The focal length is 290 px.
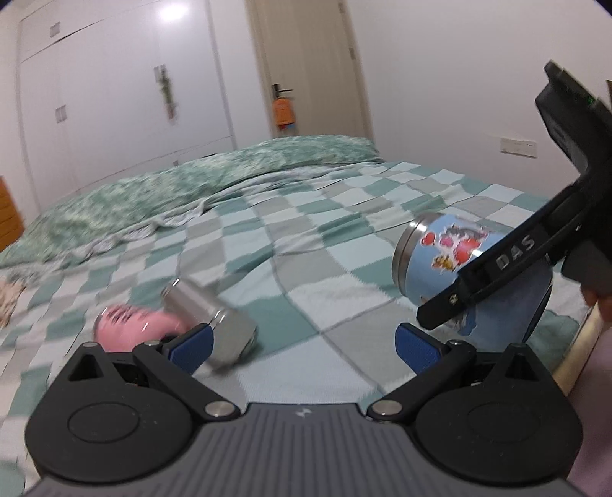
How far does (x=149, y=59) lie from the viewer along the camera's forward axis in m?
1.491

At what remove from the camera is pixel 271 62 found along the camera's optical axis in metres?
1.844

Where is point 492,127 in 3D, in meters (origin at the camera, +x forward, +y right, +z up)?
(1.303, 1.077, 0.739)

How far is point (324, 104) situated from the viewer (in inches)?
83.47

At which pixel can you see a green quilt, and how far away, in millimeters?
[191, 184], 932 millimeters

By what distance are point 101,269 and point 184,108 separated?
1625 millimetres

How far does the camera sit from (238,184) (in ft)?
3.062

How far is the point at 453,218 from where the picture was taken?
191mm

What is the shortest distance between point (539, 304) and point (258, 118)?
219.7 cm

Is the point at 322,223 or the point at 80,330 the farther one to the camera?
the point at 322,223

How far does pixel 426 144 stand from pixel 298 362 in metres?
2.053

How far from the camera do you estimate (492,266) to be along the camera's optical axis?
115 millimetres

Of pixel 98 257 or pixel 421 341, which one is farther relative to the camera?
pixel 98 257

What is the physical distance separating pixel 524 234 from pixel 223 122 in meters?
2.157

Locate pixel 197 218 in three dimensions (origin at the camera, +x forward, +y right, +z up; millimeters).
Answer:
(828, -337, 110)

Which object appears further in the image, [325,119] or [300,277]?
[325,119]

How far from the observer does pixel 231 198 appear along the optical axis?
0.904 meters

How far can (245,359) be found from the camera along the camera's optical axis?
28.3cm
